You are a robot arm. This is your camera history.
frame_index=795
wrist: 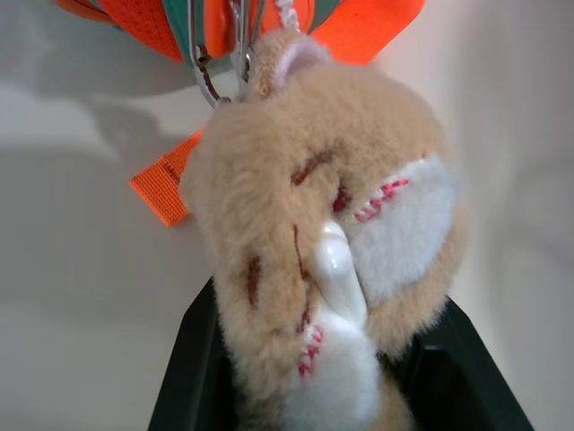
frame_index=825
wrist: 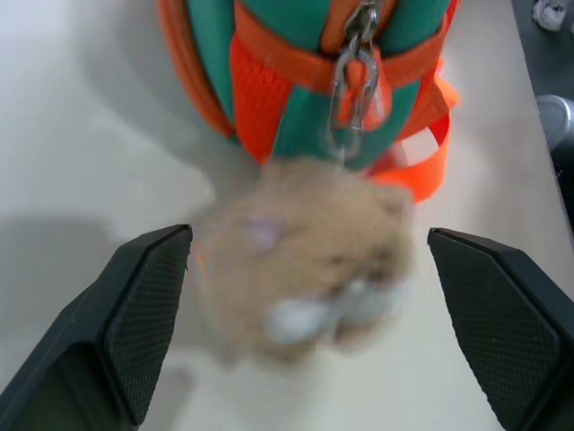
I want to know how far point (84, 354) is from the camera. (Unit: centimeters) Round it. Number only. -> 6
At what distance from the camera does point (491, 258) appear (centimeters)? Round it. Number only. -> 8
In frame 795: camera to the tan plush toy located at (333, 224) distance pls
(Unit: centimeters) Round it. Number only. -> 6
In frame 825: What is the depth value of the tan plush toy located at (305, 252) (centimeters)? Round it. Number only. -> 11
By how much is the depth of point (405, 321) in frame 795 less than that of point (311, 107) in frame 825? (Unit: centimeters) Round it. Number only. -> 5
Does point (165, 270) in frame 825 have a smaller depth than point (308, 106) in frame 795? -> nope
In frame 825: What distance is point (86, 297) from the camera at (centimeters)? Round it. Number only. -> 7
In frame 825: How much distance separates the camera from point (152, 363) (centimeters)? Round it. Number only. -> 8
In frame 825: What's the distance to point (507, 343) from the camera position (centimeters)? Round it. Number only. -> 7
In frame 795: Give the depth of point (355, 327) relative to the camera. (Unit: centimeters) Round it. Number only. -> 6
